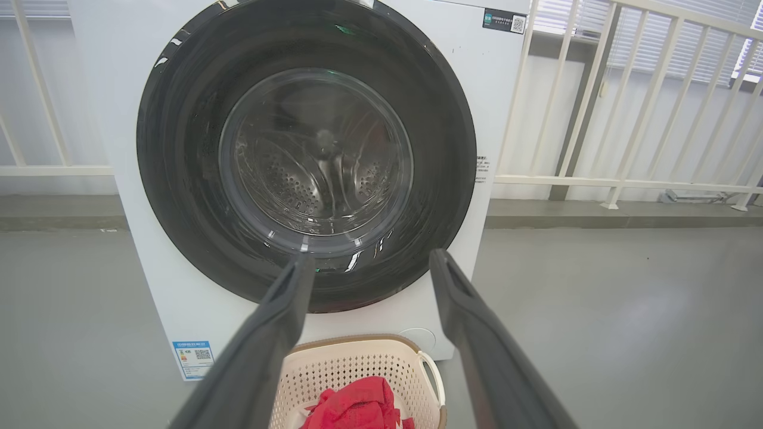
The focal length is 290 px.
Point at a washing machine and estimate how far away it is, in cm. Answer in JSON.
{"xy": [303, 115], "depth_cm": 44.8}
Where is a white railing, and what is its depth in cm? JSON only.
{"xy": [512, 179], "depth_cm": 158.9}
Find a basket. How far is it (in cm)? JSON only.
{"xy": [329, 362], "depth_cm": 60.2}
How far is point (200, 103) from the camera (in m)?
0.378
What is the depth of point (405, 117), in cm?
43.9
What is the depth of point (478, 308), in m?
0.075
